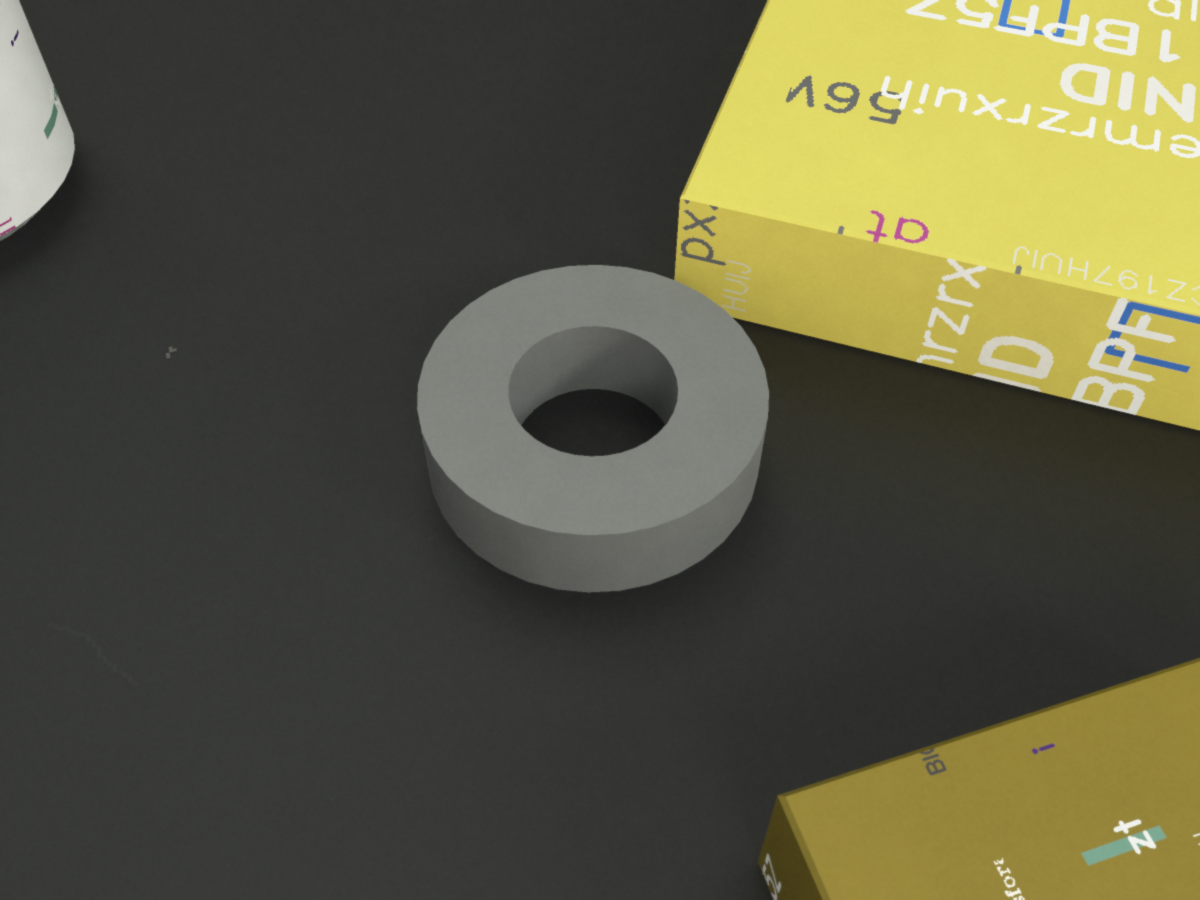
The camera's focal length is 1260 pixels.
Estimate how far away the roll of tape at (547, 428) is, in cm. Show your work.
Physical span ≈ 6.3 cm
Edges: (421, 428), (765, 428)
Apparent span = 765 − 421 = 344 px
Distance from the camera = focal length × physical span / apparent span = 1260 × 6.3 / 344 = 23.1 cm
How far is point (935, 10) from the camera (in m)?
0.290
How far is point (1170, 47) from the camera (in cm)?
28.1
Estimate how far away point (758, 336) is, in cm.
27.0
